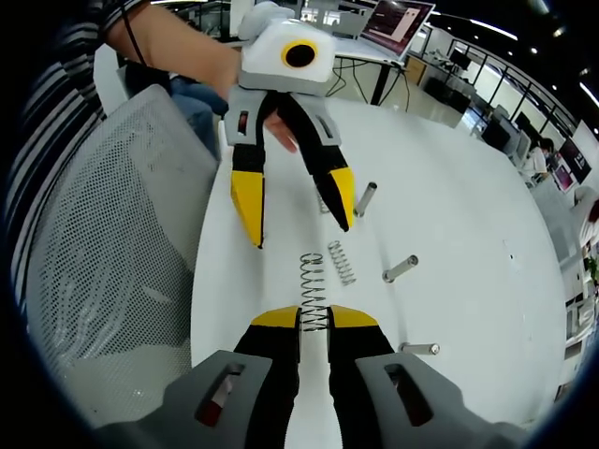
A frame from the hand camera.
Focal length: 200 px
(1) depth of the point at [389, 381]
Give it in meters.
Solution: 0.042 meters
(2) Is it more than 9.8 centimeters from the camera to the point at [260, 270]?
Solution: yes
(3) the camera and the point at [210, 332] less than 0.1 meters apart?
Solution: no
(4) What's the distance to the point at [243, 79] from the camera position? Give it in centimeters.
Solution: 12.1 centimeters
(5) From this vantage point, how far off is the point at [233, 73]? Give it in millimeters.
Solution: 145 millimeters
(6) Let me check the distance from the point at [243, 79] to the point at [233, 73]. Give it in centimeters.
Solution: 4.6 centimeters
